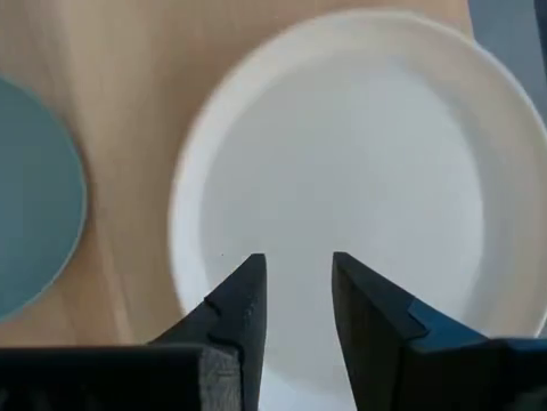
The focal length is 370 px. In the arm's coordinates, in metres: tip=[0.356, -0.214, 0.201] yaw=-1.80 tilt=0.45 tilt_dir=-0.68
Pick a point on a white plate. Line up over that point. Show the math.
White plate: at (374, 195)
Going straight down, the gripper lands at: (229, 238)
Offset right in the picture ≈ 0.051 m
Offset up in the picture ≈ 0.026 m
Picture right, in the arm's axes = (cos(yaw), sin(yaw)) = (cos(-1.80), sin(-1.80)) = (-0.227, -0.974)
Picture up, in the arm's axes = (-sin(yaw), cos(yaw)) = (0.974, -0.227)
Move = offset right * picture right + offset up * picture up = 0.051 * (-0.227, -0.974) + 0.026 * (0.974, -0.227) = (0.014, -0.056) m
New position = tip + move = (0.356, -0.214) + (0.014, -0.056) = (0.370, -0.270) m
Distance to move = sqrt(0.014^2 + (-0.056)^2) = 0.058 m
Lined up before the move (within 0.02 m)? 0.058 >= 0.02, so no
